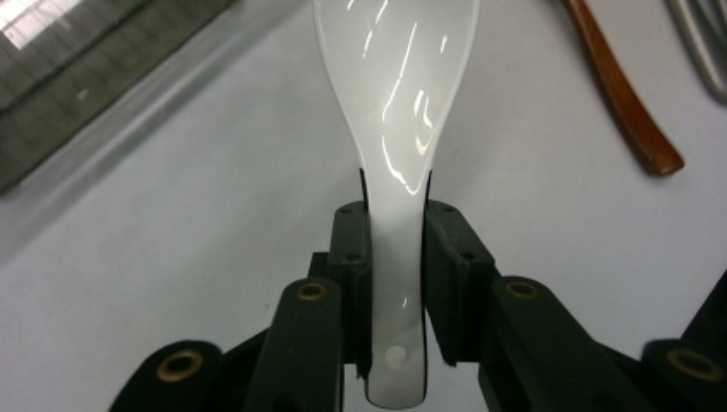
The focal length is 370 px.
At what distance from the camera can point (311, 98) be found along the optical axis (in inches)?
6.85

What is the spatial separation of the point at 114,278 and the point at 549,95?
0.212m

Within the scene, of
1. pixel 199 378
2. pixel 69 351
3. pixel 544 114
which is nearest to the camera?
pixel 199 378

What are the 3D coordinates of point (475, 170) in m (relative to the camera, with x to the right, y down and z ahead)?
(0.051, -0.016, 0.170)

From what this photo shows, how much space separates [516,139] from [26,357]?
224 millimetres

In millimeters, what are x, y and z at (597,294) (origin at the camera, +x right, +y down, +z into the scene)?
(101, 38, 159)

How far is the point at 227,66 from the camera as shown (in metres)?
0.176

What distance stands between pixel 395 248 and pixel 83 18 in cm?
19.6

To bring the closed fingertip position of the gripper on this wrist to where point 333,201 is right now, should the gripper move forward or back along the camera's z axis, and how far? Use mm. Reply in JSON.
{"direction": "forward", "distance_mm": 50}

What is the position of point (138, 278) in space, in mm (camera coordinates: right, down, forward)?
(-93, 30, 152)

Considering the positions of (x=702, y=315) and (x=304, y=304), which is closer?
(x=304, y=304)

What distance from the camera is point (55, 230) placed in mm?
155

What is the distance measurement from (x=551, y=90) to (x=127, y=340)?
21.8 centimetres

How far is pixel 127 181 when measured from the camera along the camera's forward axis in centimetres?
16.1

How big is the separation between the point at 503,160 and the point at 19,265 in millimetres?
211

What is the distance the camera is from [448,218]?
0.089 meters

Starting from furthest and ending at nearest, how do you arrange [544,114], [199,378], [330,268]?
[544,114] > [330,268] > [199,378]

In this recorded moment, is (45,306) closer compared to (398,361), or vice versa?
(398,361)

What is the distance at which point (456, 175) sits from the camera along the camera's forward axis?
0.169 meters

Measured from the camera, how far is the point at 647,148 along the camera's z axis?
0.552ft

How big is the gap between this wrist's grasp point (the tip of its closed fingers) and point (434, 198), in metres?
0.058

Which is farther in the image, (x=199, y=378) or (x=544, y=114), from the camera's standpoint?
(x=544, y=114)

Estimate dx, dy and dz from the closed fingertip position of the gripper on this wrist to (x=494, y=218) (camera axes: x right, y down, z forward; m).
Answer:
(0.049, -0.002, 0.051)

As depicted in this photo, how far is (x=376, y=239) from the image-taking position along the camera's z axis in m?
0.086

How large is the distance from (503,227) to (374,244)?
0.319ft

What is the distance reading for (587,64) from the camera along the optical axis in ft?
0.606

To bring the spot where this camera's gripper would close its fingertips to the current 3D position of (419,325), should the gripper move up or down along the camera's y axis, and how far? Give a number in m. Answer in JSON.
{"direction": "down", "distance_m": 0.020}
